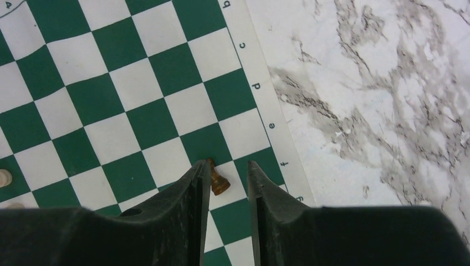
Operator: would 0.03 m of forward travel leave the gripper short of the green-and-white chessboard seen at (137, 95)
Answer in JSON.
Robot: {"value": true}
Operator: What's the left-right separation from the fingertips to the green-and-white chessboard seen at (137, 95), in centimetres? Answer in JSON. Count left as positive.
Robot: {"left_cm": 8.1}
